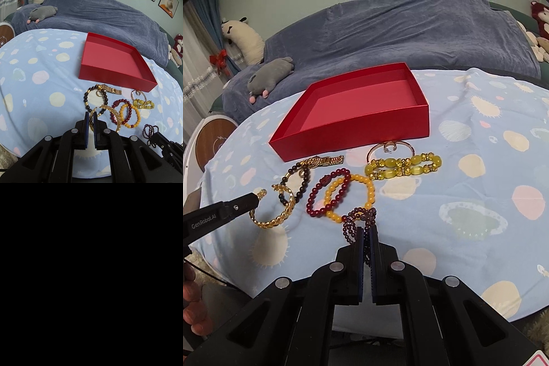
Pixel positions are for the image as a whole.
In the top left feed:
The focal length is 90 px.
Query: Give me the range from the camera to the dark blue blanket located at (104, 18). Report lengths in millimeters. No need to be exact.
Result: That's 867 millimeters.
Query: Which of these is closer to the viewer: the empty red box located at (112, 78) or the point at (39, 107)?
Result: It's the point at (39, 107).
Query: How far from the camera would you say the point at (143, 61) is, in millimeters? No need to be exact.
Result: Estimated at 294 millimeters.
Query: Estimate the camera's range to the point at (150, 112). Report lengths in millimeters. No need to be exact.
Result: Roughly 210 millimeters from the viewpoint.
